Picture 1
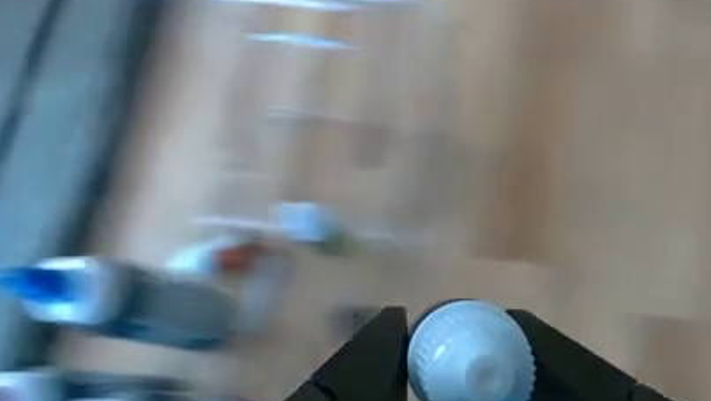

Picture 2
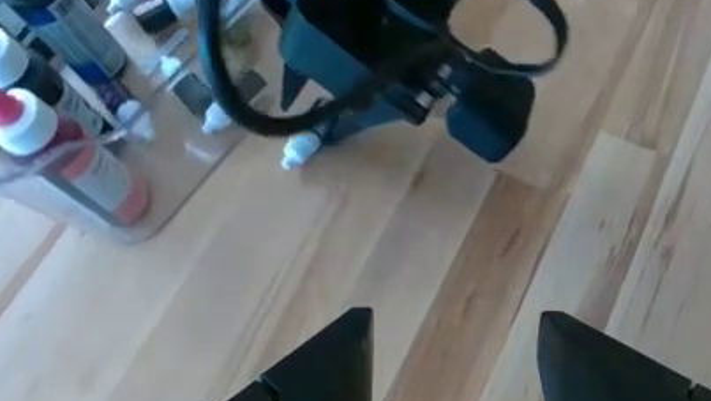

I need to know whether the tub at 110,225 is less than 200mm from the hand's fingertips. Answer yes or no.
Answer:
no
